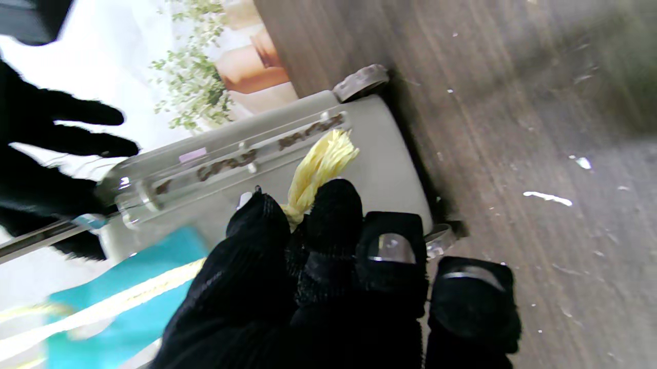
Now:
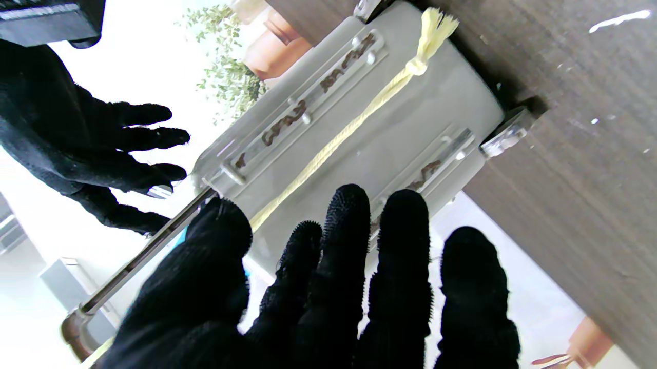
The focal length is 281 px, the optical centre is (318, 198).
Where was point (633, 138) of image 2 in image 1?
[527, 290]
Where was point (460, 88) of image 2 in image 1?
[408, 191]
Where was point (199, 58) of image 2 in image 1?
[168, 36]
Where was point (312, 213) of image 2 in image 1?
hidden
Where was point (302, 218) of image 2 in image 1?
hidden
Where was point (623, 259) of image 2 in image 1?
out of view
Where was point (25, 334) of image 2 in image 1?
out of view
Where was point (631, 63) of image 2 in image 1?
[545, 234]
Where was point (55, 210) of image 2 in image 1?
out of view
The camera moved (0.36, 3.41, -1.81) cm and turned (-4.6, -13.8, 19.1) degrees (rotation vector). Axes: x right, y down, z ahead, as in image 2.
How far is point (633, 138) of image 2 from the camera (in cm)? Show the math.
In image 1: (527, 290)
Lens distortion: too large to triangulate
Estimated depth ≈ 19.8 cm
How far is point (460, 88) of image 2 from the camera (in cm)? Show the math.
In image 1: (408, 191)
Lens distortion: small
Corrected for the turn = (408, 191) rotated by (4.6, 13.8, -19.1) degrees = (478, 122)
Disparity in y = 122 − 88 = 34 px
Pixels from centre = 122 − 198 = -76 px
Depth = (focal length × move down − pixels from centre × move ahead) / disparity = (281 × 3.41 − (-76) × (-1.81)) / 34 = (958.21 − 137.56) / 34 = 820.65 / 34 = 24.1 cm
